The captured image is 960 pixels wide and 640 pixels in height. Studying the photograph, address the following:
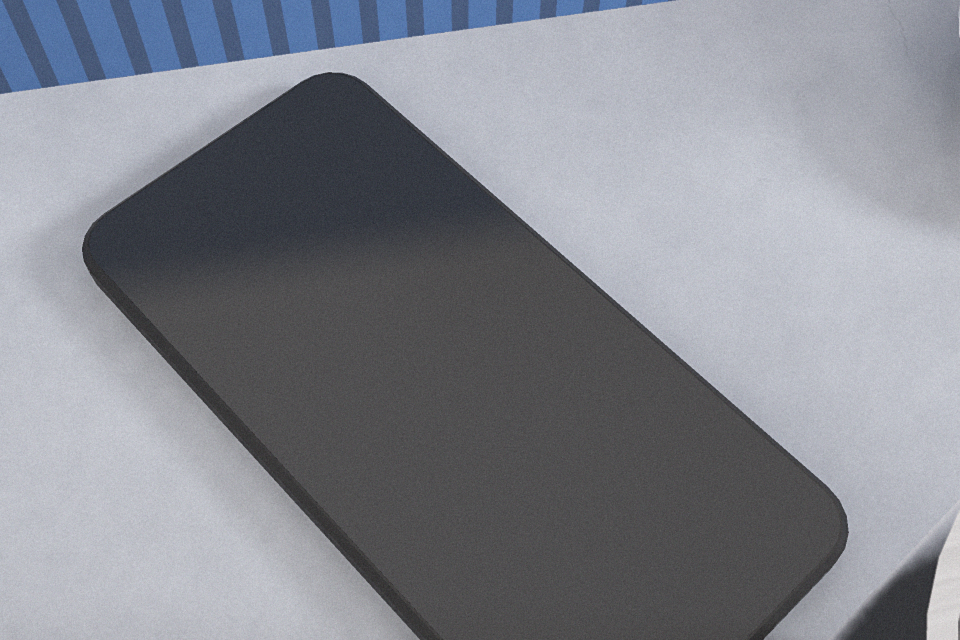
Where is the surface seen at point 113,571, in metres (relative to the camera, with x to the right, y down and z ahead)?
(-0.069, 0.047, 0.232)

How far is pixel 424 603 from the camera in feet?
0.724

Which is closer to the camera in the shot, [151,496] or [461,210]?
[151,496]

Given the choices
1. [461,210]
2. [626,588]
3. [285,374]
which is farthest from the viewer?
[461,210]

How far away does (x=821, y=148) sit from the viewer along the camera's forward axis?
283 millimetres

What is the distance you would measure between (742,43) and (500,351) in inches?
4.27

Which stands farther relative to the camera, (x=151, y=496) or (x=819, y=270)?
(x=819, y=270)

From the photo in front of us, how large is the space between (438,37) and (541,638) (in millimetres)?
151

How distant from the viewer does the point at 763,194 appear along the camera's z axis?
0.907ft

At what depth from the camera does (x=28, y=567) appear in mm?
232

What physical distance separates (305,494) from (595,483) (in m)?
0.055

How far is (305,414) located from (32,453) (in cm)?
5.6

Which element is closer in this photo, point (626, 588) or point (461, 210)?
point (626, 588)

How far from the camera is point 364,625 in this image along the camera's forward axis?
22.7 centimetres

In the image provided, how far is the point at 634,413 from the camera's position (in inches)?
9.44

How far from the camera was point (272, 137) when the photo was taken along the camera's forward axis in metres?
0.273

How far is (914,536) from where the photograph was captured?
23.6 centimetres

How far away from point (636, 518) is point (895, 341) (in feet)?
0.238

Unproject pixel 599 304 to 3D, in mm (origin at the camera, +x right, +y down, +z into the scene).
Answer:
(25, -3, 252)

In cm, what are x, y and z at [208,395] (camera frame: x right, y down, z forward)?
(-5.4, 1.5, 24.2)

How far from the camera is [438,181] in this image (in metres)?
0.267

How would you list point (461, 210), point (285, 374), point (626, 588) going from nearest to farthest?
point (626, 588), point (285, 374), point (461, 210)

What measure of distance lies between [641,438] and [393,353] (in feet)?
0.170
